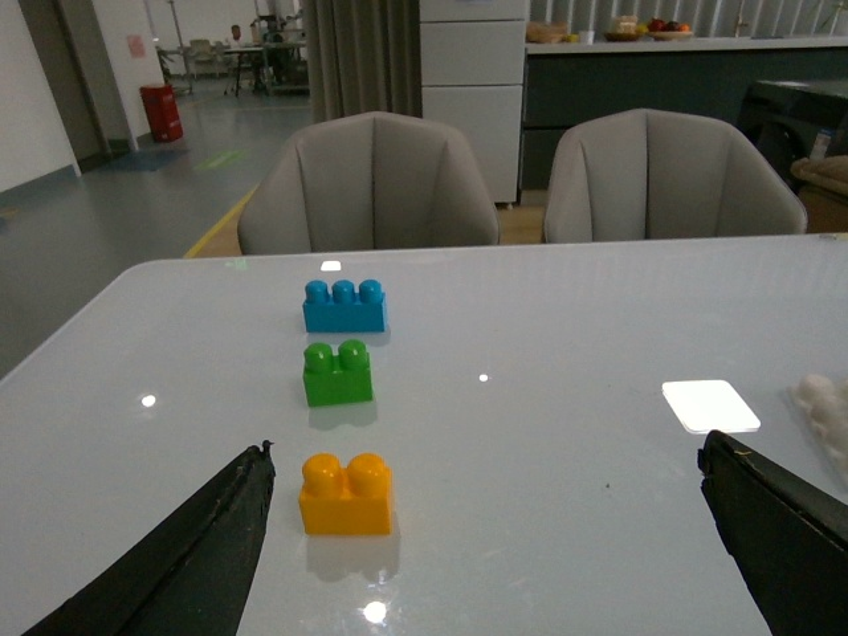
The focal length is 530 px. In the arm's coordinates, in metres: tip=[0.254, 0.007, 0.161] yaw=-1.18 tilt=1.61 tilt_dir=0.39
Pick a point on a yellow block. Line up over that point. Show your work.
Yellow block: pixel (346, 494)
Where the gripper would land: below the picture
Gap right in the picture ~ -0.057 m
Gap up in the picture ~ 0.194 m
Picture right, in the arm's axes = (cos(yaw), sin(yaw)) = (cos(-1.18), sin(-1.18)) = (0.381, -0.925)
Picture up, in the arm's axes = (-sin(yaw), cos(yaw)) = (0.925, 0.381)
Move = gap right * picture right + gap up * picture up = -0.057 * (0.381, -0.925) + 0.194 * (0.925, 0.381) = (0.158, 0.127) m
New position = tip + move = (0.254, 0.007) + (0.158, 0.127) = (0.412, 0.134) m
Length of the move = sqrt(0.158**2 + 0.127**2) = 0.203 m
Lined up already (within 0.02 m)? 0.203 >= 0.02, so no
